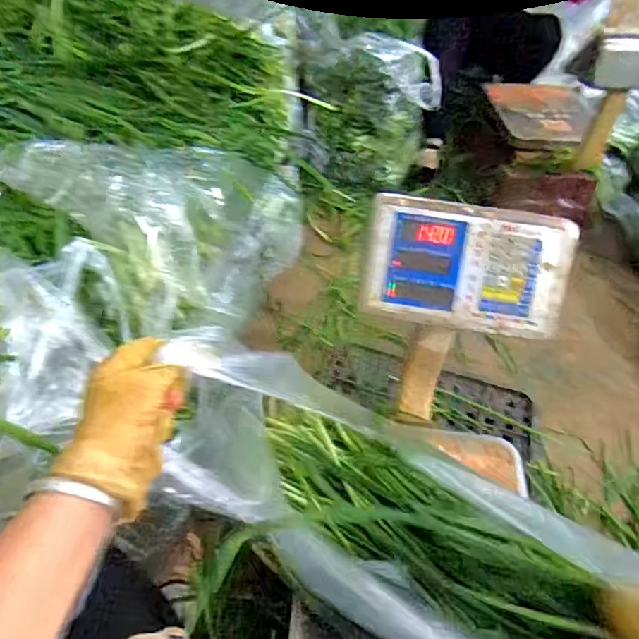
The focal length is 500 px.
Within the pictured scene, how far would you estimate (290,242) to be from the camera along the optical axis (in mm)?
901

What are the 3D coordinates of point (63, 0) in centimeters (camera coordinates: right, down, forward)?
(-40.2, -50.0, 78.8)

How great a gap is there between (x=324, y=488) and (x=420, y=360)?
11.70 inches

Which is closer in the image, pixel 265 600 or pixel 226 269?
pixel 265 600

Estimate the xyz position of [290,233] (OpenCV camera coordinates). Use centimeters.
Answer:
(-5.1, -15.4, 89.5)

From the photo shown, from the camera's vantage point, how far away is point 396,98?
4.251ft

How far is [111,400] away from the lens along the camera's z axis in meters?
0.322

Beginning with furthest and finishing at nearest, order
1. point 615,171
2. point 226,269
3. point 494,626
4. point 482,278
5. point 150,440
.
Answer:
point 615,171 > point 226,269 > point 482,278 > point 494,626 > point 150,440

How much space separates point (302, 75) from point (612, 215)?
0.928 m

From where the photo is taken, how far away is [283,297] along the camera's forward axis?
1181 mm

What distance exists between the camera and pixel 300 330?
1129 mm

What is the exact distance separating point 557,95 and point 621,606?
1611 mm

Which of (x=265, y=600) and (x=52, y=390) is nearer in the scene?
(x=52, y=390)

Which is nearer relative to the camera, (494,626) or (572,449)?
(494,626)

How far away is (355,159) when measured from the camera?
142.5cm

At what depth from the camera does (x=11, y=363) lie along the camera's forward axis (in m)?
0.412

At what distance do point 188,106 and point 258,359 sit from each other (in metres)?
0.480

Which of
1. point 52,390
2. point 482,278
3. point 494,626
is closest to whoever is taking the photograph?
point 52,390

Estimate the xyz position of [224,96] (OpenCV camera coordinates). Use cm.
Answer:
(-14.4, -33.9, 76.5)

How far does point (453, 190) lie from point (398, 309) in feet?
3.672

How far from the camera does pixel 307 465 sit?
522 millimetres

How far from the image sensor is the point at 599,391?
3.614 ft

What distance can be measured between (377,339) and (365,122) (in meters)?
0.613
